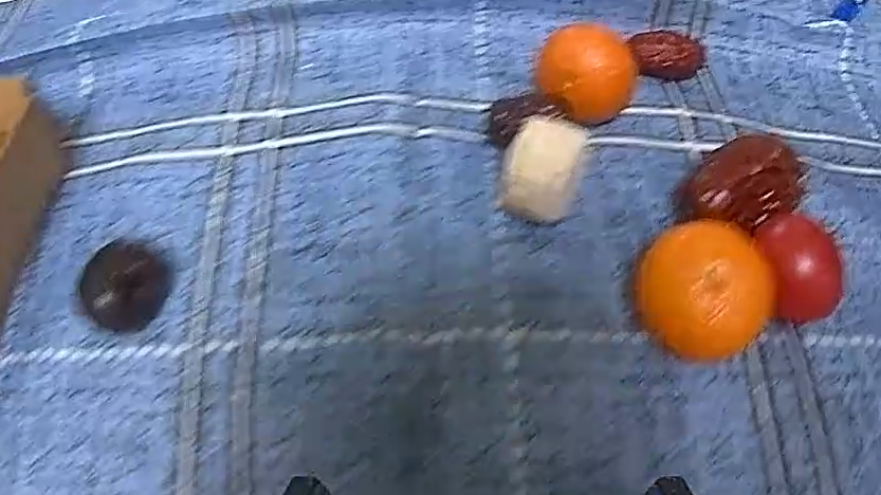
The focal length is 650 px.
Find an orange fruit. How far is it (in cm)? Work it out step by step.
Location: (705, 287)
Edges: (665, 233), (743, 349)
Size in the image = √((743 - 665)² + (349 - 233)²) = 140 px
Real size ≈ 3.5 cm
Depth = focal length · real size / size in the image = 650 · 3.5 / 140 = 16.2 cm
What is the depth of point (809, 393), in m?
0.17
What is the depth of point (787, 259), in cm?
16.4
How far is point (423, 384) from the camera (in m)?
0.16
